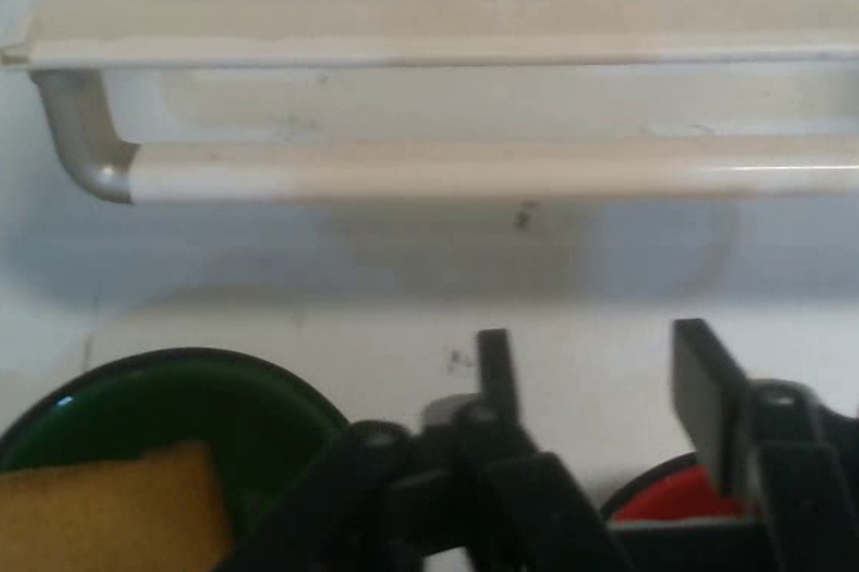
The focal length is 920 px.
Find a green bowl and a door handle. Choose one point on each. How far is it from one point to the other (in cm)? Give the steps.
Green bowl: at (172, 398), depth ≈ 33.9 cm
Door handle: at (522, 167), depth ≈ 27.9 cm
Offset in the image plane ≈ 14.8 cm
Depth offset = 33.9 - 27.9 = 6.0 cm
Straight-line distance = √(offset in the image plane² + depth offset²) = √(14.8² + 6.0²) = 16.0 cm
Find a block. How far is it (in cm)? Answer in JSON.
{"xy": [87, 518], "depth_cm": 31.8}
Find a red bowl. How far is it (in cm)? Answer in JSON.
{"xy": [651, 501], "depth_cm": 30.7}
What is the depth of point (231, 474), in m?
0.361
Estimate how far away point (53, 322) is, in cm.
39.9
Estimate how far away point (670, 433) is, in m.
0.378
